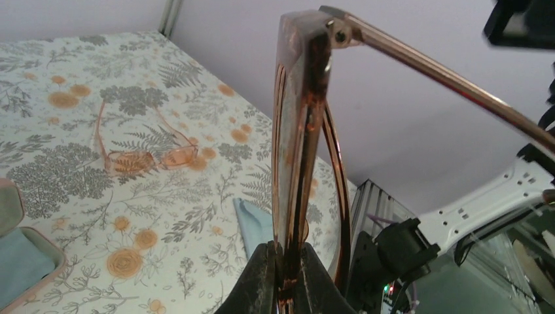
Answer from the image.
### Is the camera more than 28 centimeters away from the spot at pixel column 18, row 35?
yes

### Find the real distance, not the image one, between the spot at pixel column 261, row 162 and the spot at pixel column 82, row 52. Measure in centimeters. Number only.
43.0

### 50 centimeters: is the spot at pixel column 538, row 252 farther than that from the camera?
yes

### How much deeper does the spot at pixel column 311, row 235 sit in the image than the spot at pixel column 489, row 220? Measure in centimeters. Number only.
12.9

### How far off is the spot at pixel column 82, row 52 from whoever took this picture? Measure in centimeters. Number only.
57.2

